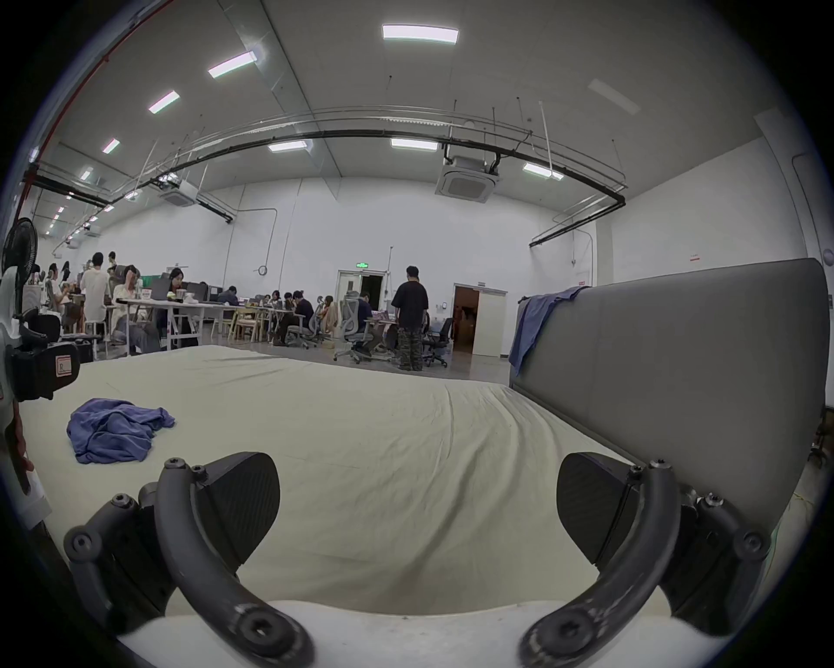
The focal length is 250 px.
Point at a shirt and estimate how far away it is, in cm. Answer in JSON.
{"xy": [412, 298], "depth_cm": 375.5}
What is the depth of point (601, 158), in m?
3.62
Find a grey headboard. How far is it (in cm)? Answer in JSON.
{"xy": [627, 346], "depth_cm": 54.1}
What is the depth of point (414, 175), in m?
6.73
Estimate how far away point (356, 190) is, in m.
6.98
